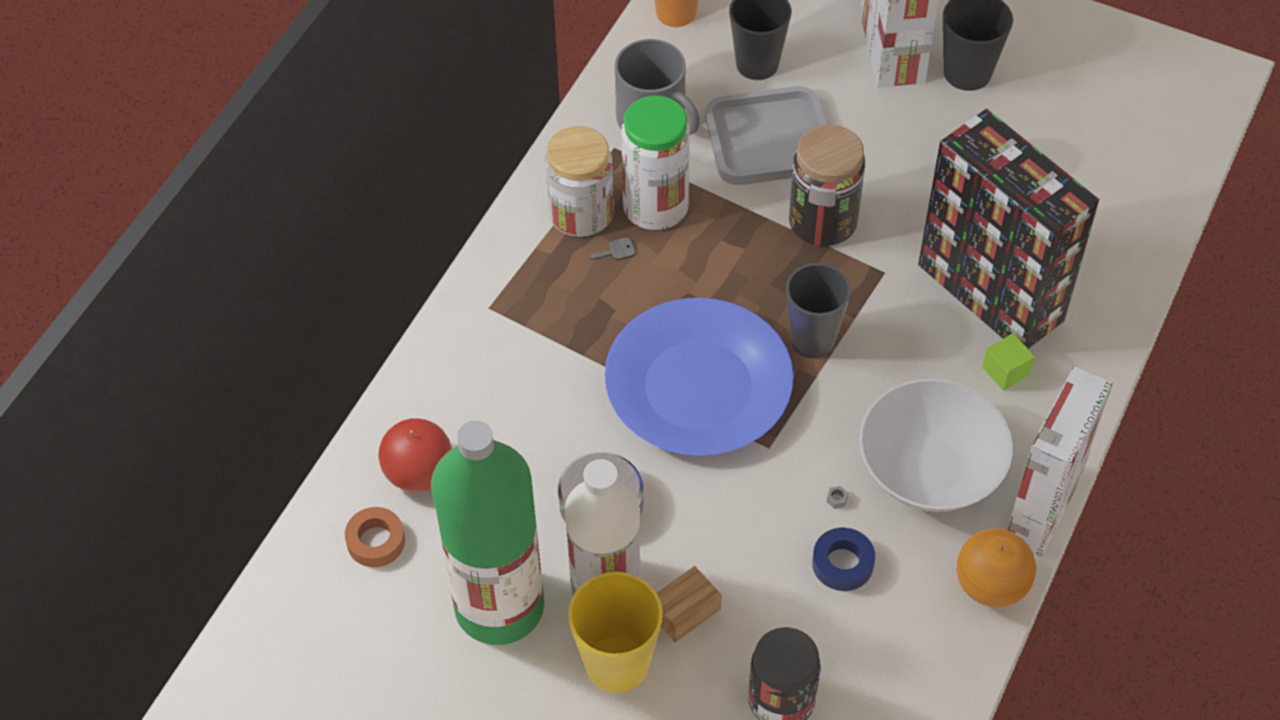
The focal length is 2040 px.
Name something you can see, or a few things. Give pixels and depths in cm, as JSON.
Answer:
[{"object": "cup", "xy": [973, 41], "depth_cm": 225.4}]

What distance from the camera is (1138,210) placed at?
223.8cm

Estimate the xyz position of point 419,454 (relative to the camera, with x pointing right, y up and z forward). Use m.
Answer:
(-0.216, -0.093, 1.996)

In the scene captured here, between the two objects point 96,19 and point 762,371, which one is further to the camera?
point 96,19

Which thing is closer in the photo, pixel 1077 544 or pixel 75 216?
pixel 1077 544

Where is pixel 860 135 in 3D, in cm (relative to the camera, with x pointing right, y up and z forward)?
(24.9, 25.3, 230.0)

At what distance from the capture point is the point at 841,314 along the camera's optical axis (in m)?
2.069

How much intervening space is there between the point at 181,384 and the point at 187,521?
0.733ft

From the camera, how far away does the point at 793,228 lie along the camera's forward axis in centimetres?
221.4

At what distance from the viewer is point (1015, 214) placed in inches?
78.40

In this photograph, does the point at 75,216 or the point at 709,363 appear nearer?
the point at 709,363

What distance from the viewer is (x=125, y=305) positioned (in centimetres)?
210.9

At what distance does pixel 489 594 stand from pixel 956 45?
851mm

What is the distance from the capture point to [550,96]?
3034mm

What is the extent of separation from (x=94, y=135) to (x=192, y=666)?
1786 millimetres

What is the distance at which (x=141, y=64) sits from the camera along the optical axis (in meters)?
3.602

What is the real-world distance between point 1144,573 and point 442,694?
1.445 m

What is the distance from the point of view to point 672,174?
214.8cm
